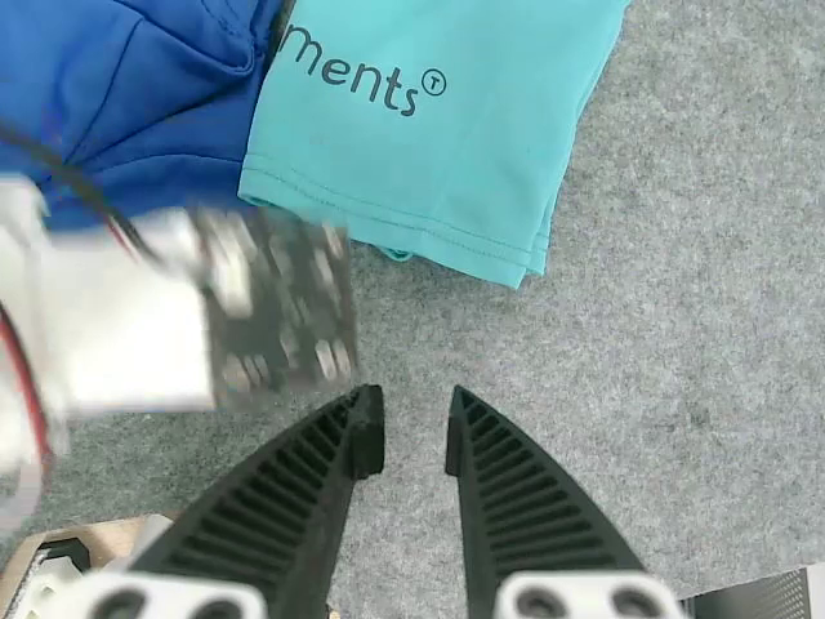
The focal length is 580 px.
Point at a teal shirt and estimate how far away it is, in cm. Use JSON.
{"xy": [440, 116], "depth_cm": 25.5}
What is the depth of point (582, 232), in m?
0.299
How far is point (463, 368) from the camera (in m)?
0.284
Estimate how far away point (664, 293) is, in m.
0.315
